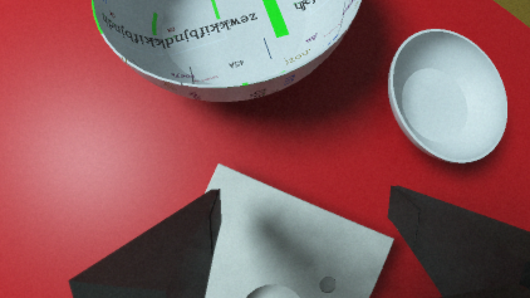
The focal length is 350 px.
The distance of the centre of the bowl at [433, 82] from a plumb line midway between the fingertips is 11.4 cm.
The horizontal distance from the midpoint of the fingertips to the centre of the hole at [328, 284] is 4.6 cm.
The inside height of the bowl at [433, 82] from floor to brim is 2.5 cm.
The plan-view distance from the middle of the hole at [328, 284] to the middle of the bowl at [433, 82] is 13.3 cm.
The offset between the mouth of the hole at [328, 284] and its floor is 0.3 cm.
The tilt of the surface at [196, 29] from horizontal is 0 degrees.
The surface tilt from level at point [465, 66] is 52 degrees.
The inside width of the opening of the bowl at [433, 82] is 8.2 cm.
